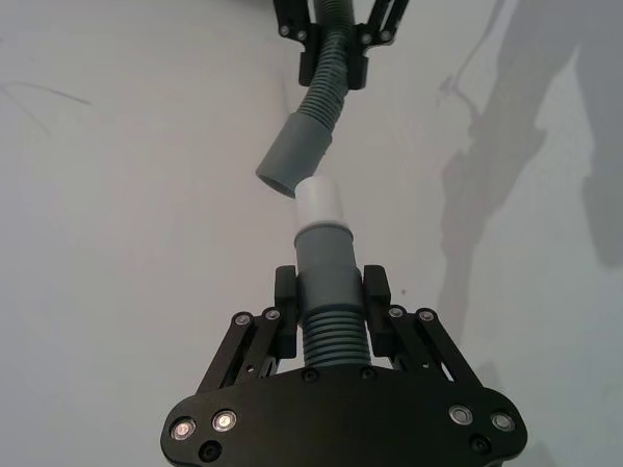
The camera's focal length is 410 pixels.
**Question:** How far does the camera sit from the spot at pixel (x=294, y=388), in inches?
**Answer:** ~3.9 inches

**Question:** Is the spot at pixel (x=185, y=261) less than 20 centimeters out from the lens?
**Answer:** no

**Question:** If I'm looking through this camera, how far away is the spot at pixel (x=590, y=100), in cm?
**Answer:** ~21.8 centimeters

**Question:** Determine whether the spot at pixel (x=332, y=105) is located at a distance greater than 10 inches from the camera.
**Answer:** no

